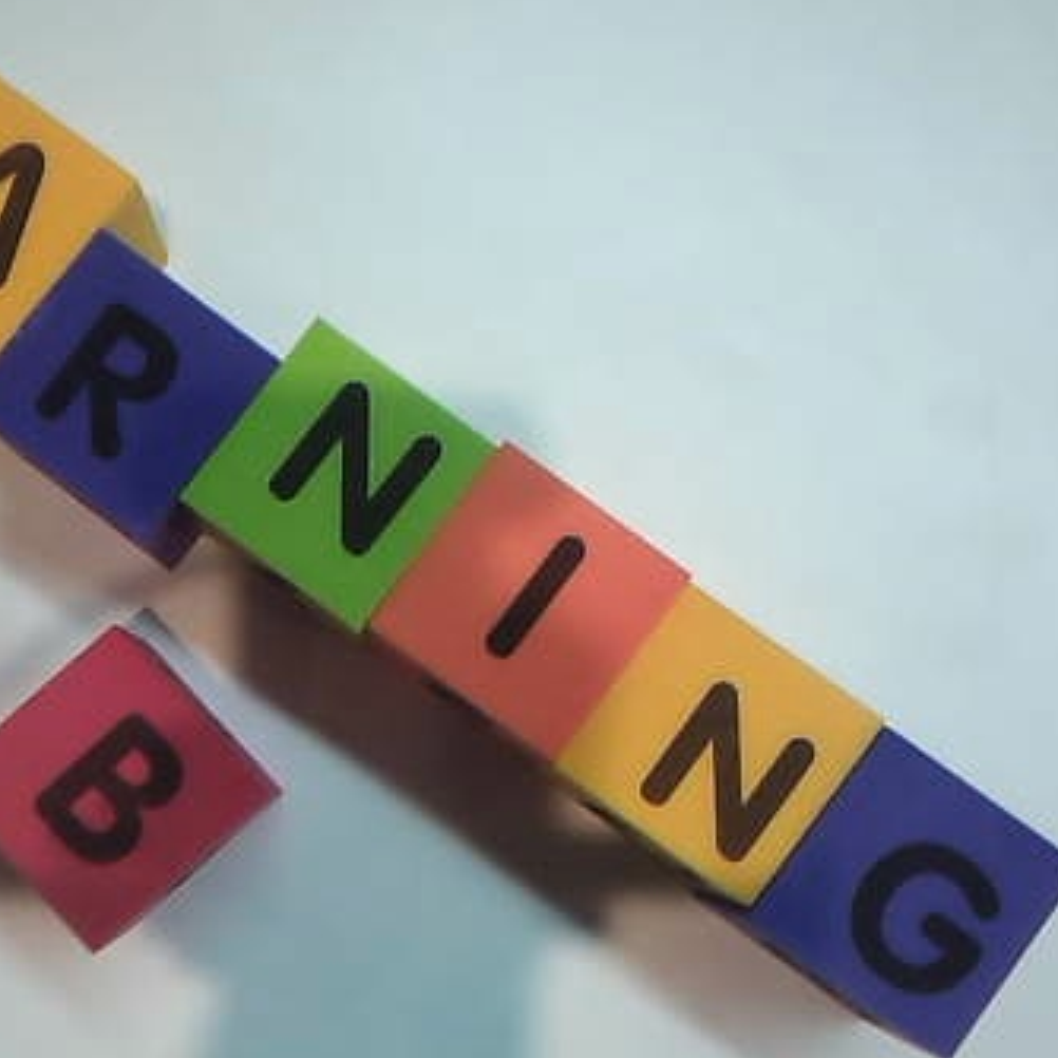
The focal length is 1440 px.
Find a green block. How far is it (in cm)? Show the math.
Position in the image: (343, 467)
Endpoints: (270, 564), (406, 381)
Apparent size = sqrt((406 - 270)^2 + (564 - 381)^2) = 228 px
Real size: about 4.9 cm
Distance from the camera = focal length * real size / apparent size = 1440 * 4.9 / 228 = 30.9 cm
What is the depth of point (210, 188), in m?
0.368
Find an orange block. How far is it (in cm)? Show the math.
Position in the image: (527, 603)
Endpoints: (460, 694), (599, 509)
Apparent size = sqrt((599 - 460)^2 + (694 - 509)^2) = 231 px
Real size: about 5.0 cm
Distance from the camera = focal length * real size / apparent size = 1440 * 5.0 / 231 = 31.2 cm
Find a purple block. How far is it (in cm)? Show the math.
Position in the image: (913, 894)
Endpoints: (814, 825), (1012, 967)
Apparent size = sqrt((1012 - 814)^2 + (967 - 825)^2) = 244 px
Real size: about 5.0 cm
Distance from the camera = focal length * real size / apparent size = 1440 * 5.0 / 244 = 29.5 cm
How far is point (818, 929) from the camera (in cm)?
30.2
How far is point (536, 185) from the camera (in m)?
0.366
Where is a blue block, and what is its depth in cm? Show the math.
Position in the image: (125, 381)
Endpoints: (66, 486), (204, 308)
Apparent size = sqrt((204 - 66)^2 + (486 - 308)^2) = 225 px
Real size: about 4.9 cm
Distance from the camera = focal length * real size / apparent size = 1440 * 4.9 / 225 = 31.4 cm
